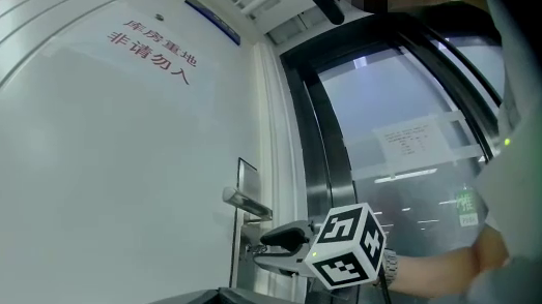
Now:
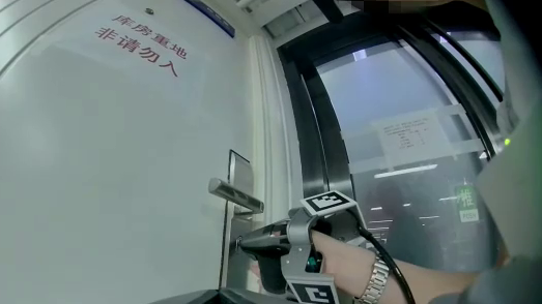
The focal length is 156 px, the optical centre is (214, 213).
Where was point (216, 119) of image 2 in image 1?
[224, 127]
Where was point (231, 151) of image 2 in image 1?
[240, 159]
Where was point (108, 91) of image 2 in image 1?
[120, 96]
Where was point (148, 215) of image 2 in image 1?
[161, 223]
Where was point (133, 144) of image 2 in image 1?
[146, 151]
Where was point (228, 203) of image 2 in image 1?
[238, 210]
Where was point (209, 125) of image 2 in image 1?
[219, 133]
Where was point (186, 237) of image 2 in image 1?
[197, 244]
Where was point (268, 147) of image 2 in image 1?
[275, 154]
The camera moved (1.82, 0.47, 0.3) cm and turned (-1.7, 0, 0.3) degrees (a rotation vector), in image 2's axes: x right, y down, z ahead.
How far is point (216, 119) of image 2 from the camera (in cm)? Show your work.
Same point in image 1: (224, 127)
Lens distortion: too large to triangulate
Depth by eye ≈ 30.5 cm
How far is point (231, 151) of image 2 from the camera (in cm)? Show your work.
Same point in image 1: (240, 159)
Lens distortion: small
Without the rotation = (240, 159) rotated by (1.7, 0, -0.3) degrees = (240, 154)
Parallax in x = 240 − 231 = 9 px, too small to triangulate
Depth by eye ≈ 32.4 cm
